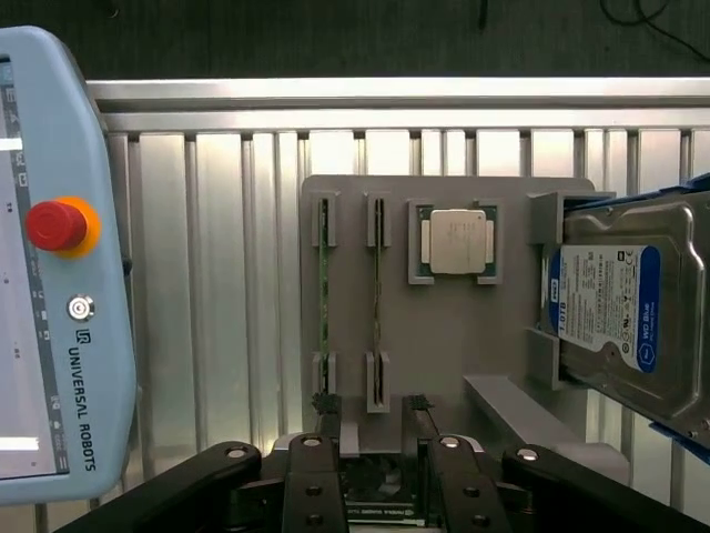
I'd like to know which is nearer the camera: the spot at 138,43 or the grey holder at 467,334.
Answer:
The grey holder at 467,334, by the look of it.
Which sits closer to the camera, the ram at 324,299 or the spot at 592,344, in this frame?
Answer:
The spot at 592,344.
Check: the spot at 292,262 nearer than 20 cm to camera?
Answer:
no
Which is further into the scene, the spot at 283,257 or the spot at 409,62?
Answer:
I'd go with the spot at 409,62.
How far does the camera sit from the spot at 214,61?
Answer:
Looks like 112.2 cm.
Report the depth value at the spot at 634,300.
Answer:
Looks like 21.0 cm.
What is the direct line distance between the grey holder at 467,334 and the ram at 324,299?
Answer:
approx 10.6 cm
